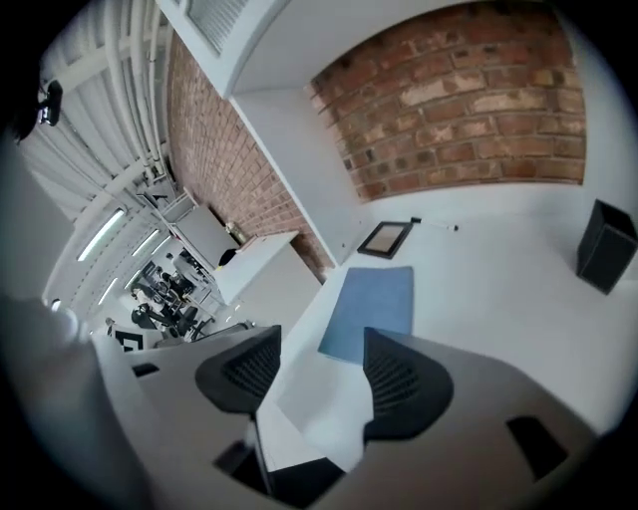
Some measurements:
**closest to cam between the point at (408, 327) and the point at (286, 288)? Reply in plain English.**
Weighing the point at (408, 327) against the point at (286, 288) for camera distance, the nearer is the point at (408, 327).

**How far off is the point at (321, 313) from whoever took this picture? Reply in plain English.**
From the lens, the point at (321, 313) is about 35.8 cm away.

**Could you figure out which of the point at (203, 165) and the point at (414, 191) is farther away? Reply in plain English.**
From the camera's viewpoint, the farther of the point at (203, 165) and the point at (414, 191) is the point at (203, 165).

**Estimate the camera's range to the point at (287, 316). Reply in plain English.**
In this image, the depth of the point at (287, 316) is roughly 100.1 cm.

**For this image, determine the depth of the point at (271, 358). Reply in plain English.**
The depth of the point at (271, 358) is 7.7 cm.

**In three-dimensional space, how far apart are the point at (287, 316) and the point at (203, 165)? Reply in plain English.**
Going straight from the point at (287, 316) to the point at (203, 165) covers 163.5 cm.

